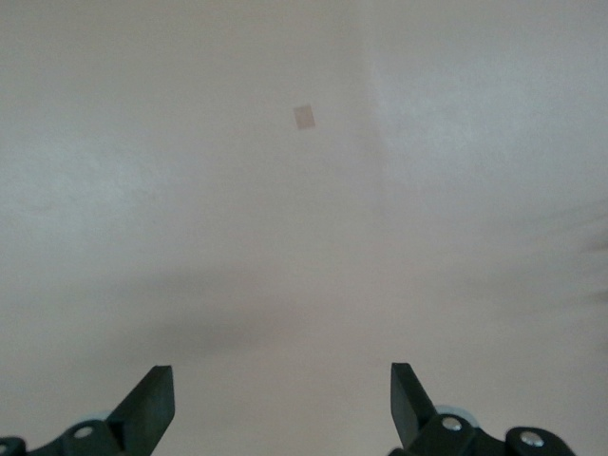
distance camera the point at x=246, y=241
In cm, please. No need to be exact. about 51 centimetres
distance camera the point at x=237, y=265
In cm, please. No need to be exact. about 52 centimetres
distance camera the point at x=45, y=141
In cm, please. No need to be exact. about 50 centimetres
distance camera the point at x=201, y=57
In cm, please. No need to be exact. about 49 centimetres
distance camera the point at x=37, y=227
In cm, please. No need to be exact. about 51 centimetres
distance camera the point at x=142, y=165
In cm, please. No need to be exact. about 50 centimetres
